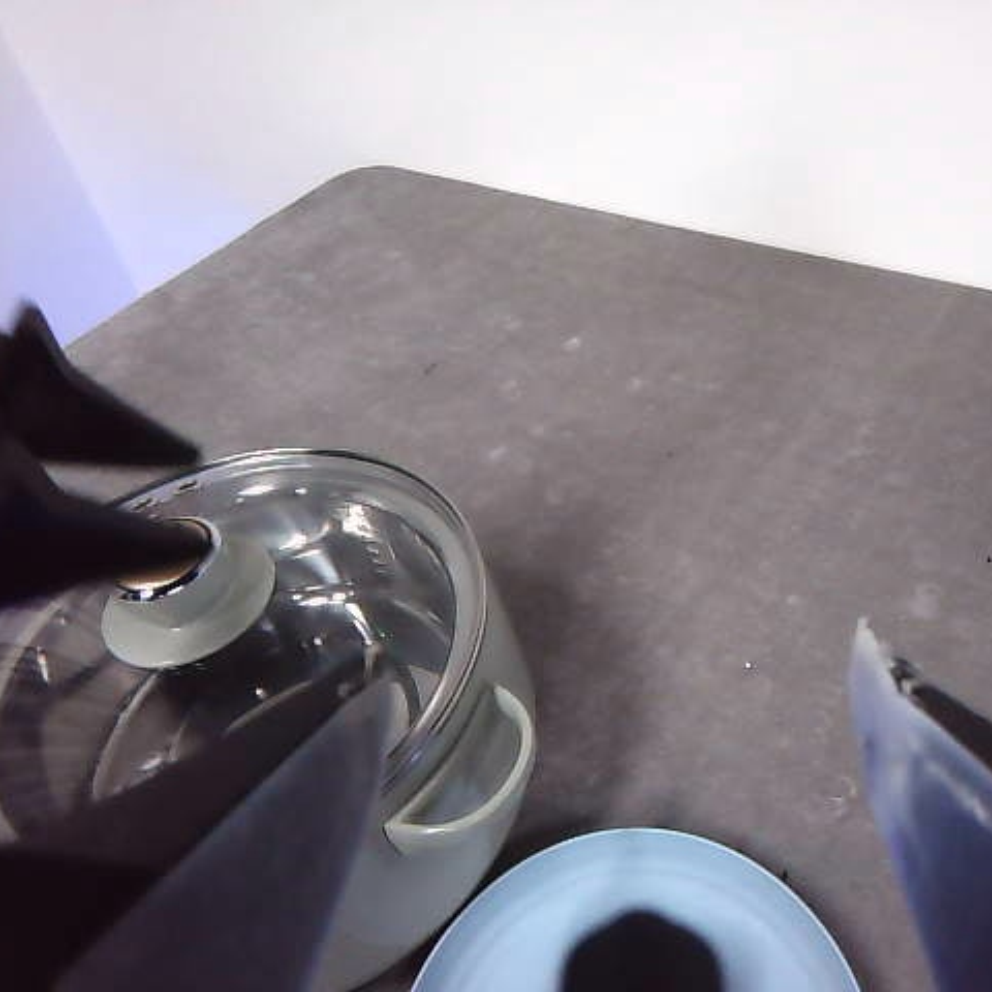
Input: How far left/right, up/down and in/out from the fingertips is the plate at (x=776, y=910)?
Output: right by 68 millimeters, down by 255 millimeters, forward by 209 millimeters
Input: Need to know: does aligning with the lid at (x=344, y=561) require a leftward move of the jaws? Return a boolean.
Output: true
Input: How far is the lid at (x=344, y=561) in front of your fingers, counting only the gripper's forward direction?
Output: 340 millimeters
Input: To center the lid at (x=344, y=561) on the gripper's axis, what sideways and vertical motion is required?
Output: left by 151 millimeters, down by 143 millimeters
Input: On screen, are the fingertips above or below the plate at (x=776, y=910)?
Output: above
